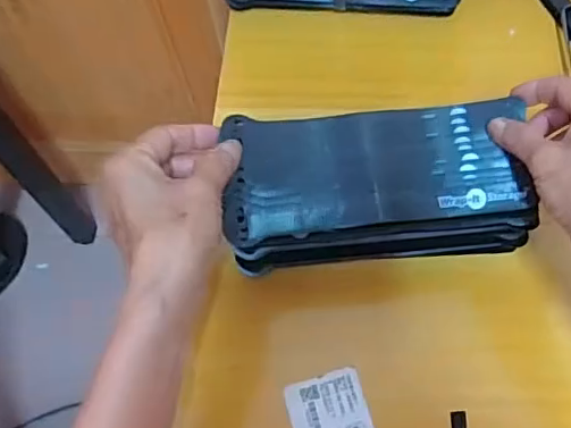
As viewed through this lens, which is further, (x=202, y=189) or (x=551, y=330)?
(x=551, y=330)

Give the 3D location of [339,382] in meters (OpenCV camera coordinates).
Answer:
(0.037, 0.110, 0.412)

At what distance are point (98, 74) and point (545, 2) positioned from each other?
2.038ft

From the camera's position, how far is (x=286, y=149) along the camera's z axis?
1.354 feet

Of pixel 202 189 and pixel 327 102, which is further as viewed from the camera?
pixel 327 102

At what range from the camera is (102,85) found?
0.946 metres

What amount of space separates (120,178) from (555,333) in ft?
1.005

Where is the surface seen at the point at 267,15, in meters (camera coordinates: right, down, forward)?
(-0.014, -0.176, 0.565)

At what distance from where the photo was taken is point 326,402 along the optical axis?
0.407 metres

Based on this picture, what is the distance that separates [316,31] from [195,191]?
11.20 inches

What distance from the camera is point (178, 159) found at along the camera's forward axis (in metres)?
0.401

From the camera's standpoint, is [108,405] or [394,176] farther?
[394,176]

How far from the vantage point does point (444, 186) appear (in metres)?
0.391

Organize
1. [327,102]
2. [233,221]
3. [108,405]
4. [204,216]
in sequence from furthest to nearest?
[327,102], [233,221], [204,216], [108,405]

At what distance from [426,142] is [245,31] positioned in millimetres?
226

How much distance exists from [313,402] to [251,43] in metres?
0.312

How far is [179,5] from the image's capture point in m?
0.706

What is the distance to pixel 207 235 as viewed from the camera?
1.082 feet

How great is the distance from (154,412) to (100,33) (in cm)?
64.8

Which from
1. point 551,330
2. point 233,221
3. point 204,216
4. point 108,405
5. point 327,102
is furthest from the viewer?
point 327,102

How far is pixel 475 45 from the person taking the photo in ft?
1.805

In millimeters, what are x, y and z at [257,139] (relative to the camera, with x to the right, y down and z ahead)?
(-17, -48, 414)

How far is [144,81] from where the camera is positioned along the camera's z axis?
0.962 meters
